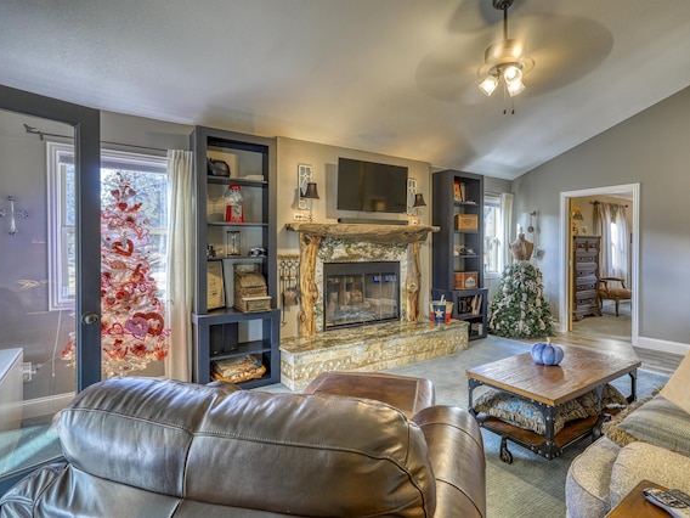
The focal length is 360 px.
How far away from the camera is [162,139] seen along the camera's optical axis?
126 inches

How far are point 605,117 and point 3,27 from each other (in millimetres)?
5986

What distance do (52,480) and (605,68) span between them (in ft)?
16.4

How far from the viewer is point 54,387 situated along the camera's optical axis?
2481 mm

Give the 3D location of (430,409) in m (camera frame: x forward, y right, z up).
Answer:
(1.38, 0.34, -0.59)

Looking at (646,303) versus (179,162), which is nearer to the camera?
(179,162)

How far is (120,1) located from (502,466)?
3554mm

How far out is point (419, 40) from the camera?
2807mm

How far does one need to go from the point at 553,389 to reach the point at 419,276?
2.73m

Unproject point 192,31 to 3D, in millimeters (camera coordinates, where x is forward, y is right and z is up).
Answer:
(2414, -1010, 1516)

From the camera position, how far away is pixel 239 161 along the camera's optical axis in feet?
11.7

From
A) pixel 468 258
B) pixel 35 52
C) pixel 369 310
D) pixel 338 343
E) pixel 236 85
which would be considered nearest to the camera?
pixel 35 52

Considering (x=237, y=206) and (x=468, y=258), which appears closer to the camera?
(x=237, y=206)

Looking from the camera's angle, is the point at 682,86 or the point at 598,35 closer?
the point at 598,35

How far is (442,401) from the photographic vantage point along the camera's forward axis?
9.65 feet

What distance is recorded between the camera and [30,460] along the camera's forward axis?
1869 mm

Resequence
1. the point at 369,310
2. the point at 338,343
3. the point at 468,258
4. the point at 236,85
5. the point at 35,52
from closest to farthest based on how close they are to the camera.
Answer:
the point at 35,52, the point at 236,85, the point at 338,343, the point at 369,310, the point at 468,258

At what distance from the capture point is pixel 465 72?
327cm

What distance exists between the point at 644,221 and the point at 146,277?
5.78 m

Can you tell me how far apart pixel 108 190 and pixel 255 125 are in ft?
4.61

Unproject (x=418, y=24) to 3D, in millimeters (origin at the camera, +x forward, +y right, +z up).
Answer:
(2648, 554, 1750)

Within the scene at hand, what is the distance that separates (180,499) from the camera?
747 millimetres

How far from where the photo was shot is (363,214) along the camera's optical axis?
4.35m
